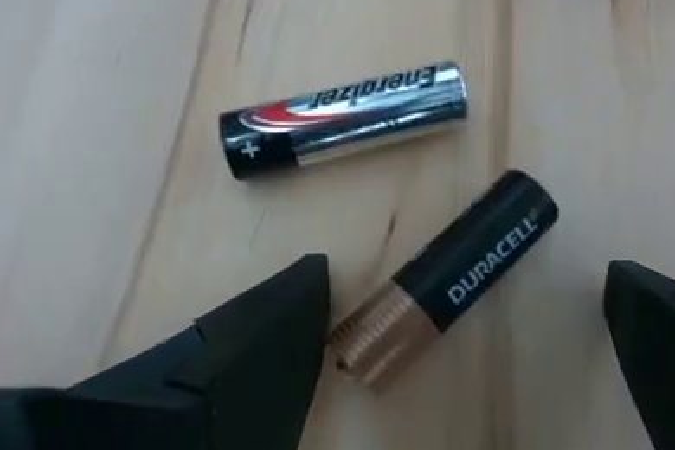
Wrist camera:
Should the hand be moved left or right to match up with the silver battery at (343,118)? left
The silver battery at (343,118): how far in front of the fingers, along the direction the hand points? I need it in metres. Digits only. 0.011
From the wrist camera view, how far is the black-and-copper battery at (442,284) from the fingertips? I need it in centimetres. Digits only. 0.9
